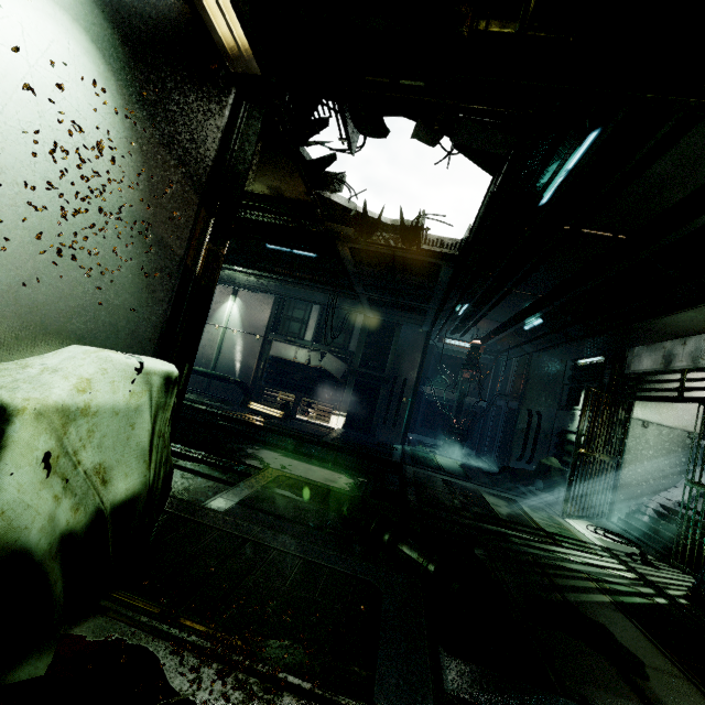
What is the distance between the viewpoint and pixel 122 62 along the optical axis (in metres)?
1.83

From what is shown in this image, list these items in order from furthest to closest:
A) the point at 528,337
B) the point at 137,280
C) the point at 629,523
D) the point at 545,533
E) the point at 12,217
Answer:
the point at 528,337, the point at 629,523, the point at 545,533, the point at 137,280, the point at 12,217

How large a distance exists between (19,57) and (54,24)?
241 mm

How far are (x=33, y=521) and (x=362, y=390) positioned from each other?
39.4ft

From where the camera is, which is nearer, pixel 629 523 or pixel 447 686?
pixel 447 686

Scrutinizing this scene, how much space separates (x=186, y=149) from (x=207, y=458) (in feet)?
16.2

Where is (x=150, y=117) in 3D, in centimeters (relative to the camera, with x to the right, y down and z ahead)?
(-118, -138, 206)

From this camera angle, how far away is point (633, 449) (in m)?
8.66

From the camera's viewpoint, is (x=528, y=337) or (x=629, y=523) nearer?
(x=629, y=523)

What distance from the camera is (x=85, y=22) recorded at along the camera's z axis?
5.31ft

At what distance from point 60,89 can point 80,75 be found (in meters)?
0.26

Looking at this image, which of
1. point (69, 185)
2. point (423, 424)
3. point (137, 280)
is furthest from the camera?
point (423, 424)

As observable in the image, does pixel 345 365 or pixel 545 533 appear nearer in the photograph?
pixel 545 533

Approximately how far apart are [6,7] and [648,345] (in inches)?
425

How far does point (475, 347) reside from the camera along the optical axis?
1394 centimetres

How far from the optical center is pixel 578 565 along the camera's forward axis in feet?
16.9

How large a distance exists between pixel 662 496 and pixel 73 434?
37.3 feet

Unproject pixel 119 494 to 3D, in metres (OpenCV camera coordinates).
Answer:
(-0.97, 0.59, 1.47)

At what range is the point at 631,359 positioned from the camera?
872 cm

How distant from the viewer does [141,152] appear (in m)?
2.06

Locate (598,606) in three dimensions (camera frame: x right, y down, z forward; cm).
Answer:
(279, 288, 400)

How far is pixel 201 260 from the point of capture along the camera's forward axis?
282 cm

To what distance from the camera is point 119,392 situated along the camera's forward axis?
149cm
